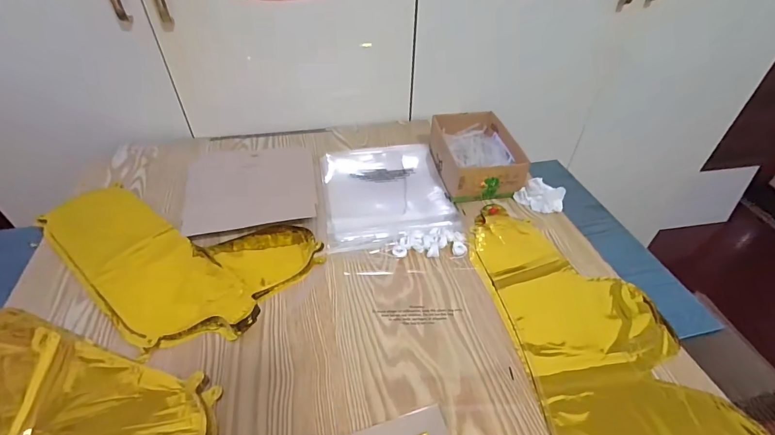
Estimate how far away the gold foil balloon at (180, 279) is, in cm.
56.0
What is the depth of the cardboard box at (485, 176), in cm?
68.7
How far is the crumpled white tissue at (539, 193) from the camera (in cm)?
63.5
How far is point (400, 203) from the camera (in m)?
0.654
